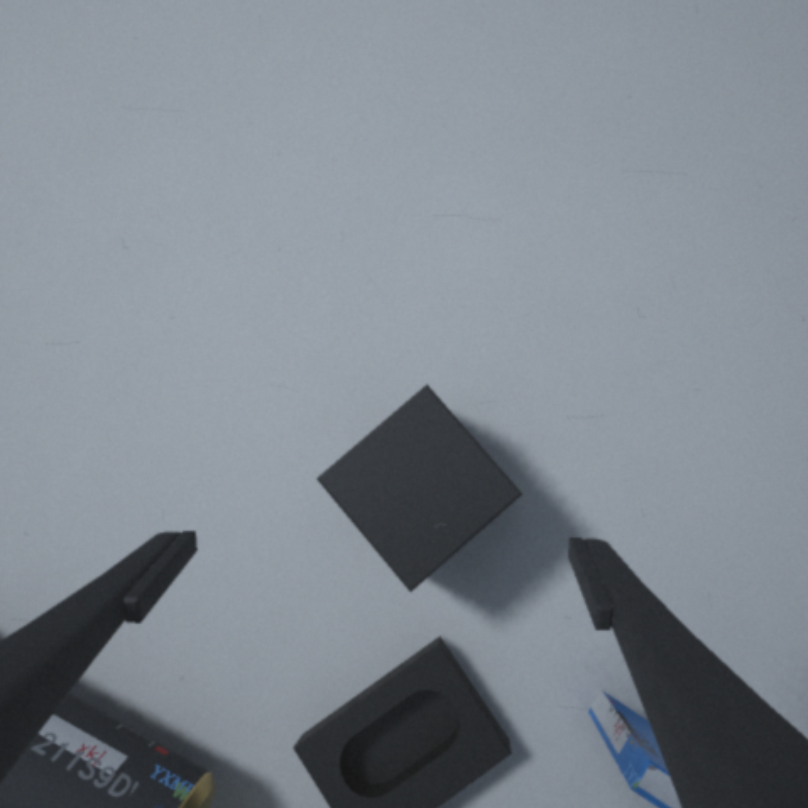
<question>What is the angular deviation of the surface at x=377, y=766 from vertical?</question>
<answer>~90°.</answer>
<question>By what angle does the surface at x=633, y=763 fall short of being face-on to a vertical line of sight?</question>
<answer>~90°.</answer>
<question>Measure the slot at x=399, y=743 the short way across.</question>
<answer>~0.9 inches.</answer>
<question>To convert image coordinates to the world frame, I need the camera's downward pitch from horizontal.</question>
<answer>~81°.</answer>
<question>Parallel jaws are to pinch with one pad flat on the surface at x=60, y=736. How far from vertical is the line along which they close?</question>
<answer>~60°.</answer>
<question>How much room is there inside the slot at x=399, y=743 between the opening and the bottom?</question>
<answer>~0.5 inches.</answer>
